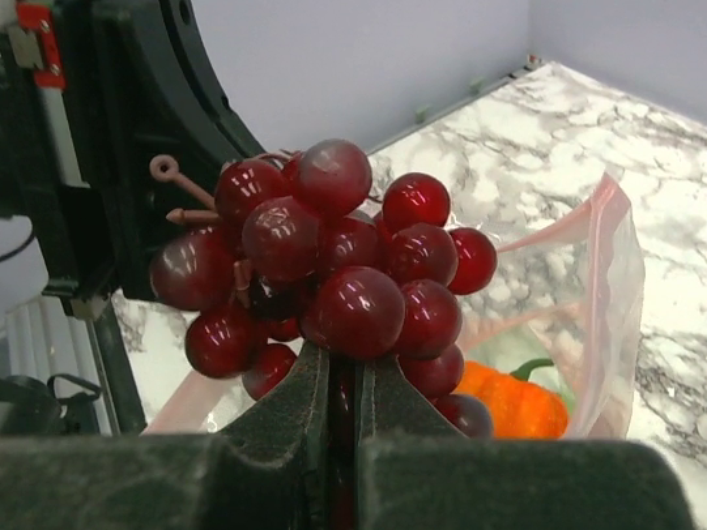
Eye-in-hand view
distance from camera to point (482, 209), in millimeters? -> 589 mm.
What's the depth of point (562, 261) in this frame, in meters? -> 0.513 m from the camera.
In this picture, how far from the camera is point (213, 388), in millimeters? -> It's 509 mm away.
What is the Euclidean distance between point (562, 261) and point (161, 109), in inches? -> 17.8 in or so.
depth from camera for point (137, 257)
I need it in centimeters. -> Around 17.9 cm.
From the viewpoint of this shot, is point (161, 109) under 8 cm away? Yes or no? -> no
